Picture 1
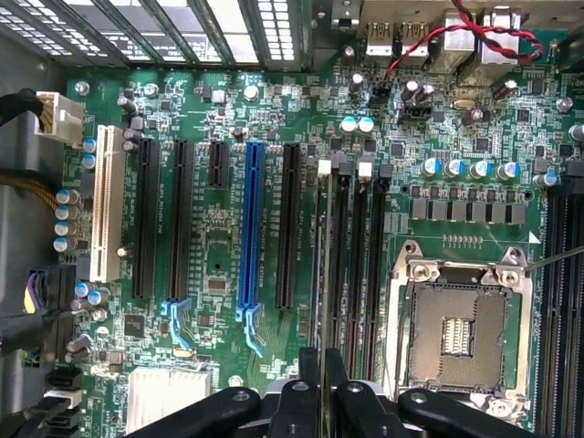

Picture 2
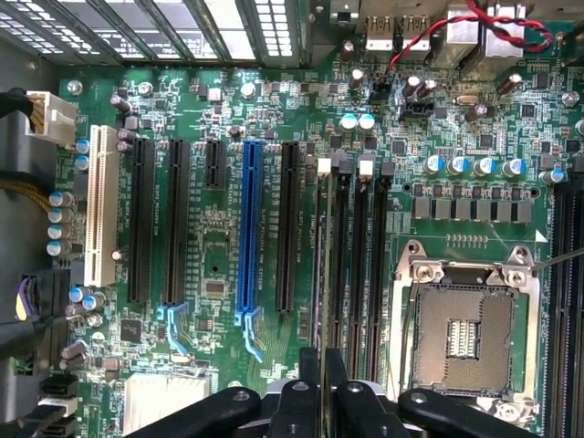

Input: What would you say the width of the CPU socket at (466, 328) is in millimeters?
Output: About 49 millimeters across.
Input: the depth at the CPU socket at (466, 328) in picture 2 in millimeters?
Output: Close to 190 millimeters.
